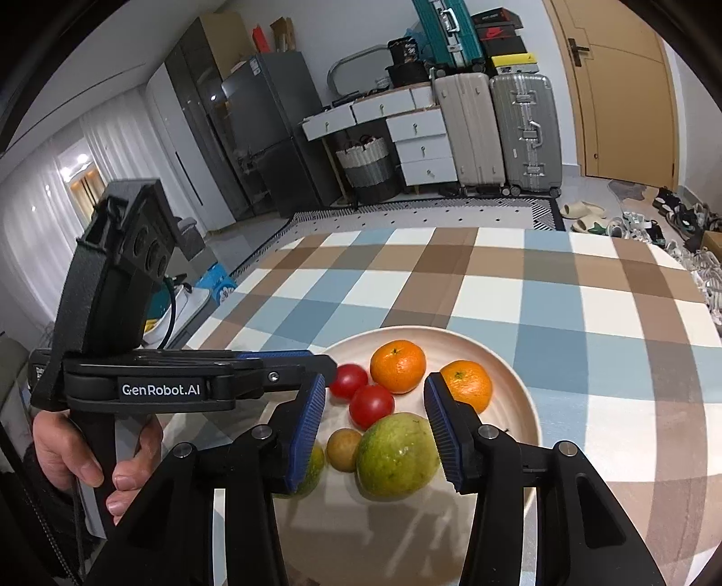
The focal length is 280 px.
Can you tell how far the point at (377, 143) is from the camera?
A) 3.1 m
B) 6.1 m
C) 1.6 m
C
Tell me the distance from the viewpoint to the point at (237, 247).
A) 2.3 m
B) 4.1 m
A
The point at (391, 122) — depth?
A) 0.6 m
B) 1.4 m
C) 0.4 m
D) 0.9 m
B
